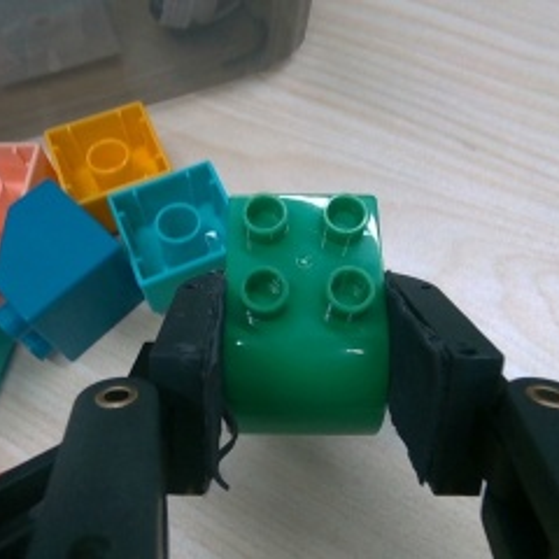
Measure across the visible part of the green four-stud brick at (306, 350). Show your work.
Real size ≈ 4.7 cm
Edge pixels: (306, 196), (306, 434)
Size in pixels = 434 - 196 = 238 px
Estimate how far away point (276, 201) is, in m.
0.10
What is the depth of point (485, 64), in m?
0.20
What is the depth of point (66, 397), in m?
0.14
